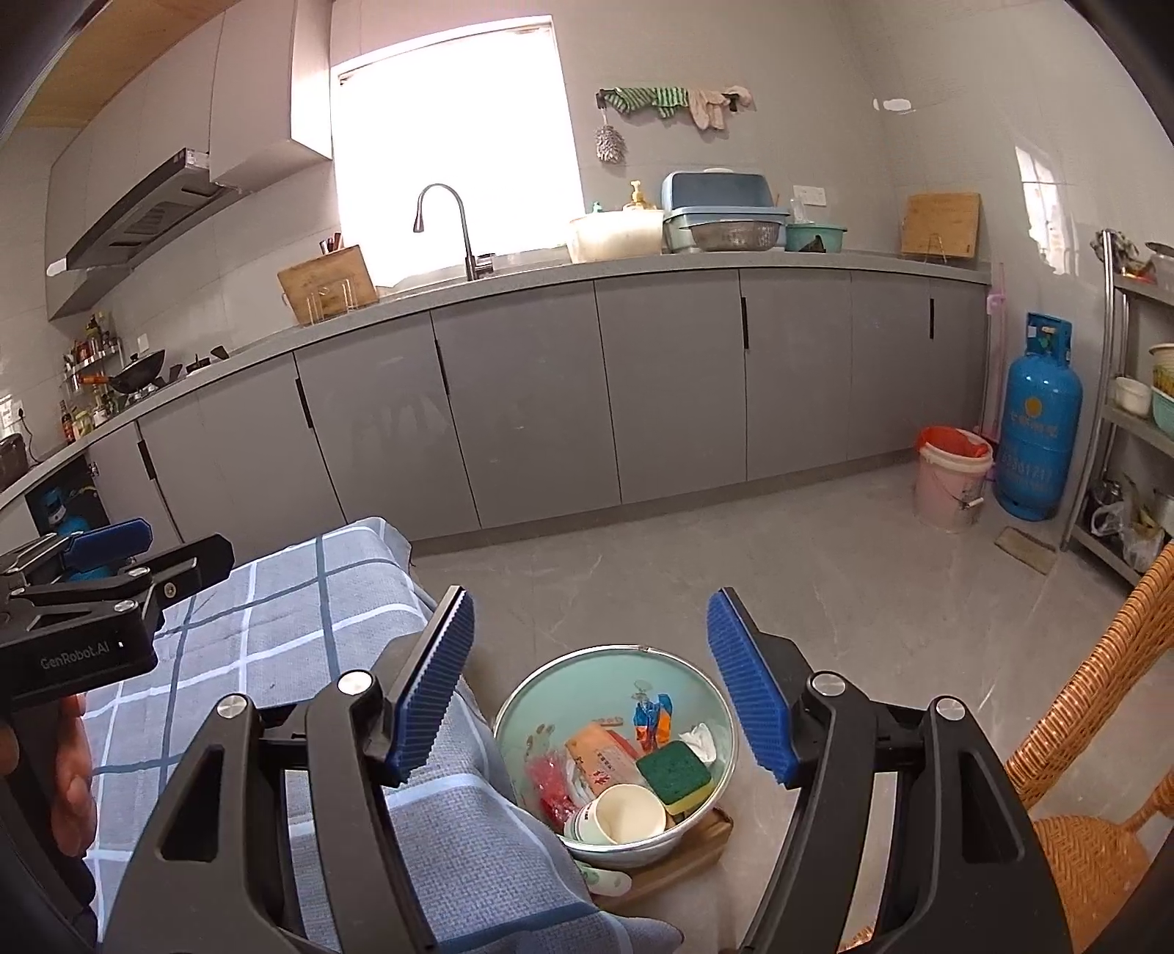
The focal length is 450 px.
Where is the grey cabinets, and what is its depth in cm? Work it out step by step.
Location: (529, 404)
Endpoints: (455, 419), (607, 391)
Size in the image = √((607 − 455)² + (419 − 391)²) = 155 px
Actual size ≈ 41.6 cm
Depth = focal length × actual size ÷ size in the image = 450 × 41.6 ÷ 155 = 120.8 cm
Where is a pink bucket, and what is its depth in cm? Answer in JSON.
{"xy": [950, 478], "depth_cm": 97.8}
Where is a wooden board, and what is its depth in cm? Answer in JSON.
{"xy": [682, 855], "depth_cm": 39.2}
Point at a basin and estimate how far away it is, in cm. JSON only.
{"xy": [529, 704], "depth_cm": 40.9}
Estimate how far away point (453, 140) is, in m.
1.280
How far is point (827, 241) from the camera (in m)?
1.221
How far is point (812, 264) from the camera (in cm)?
108.1
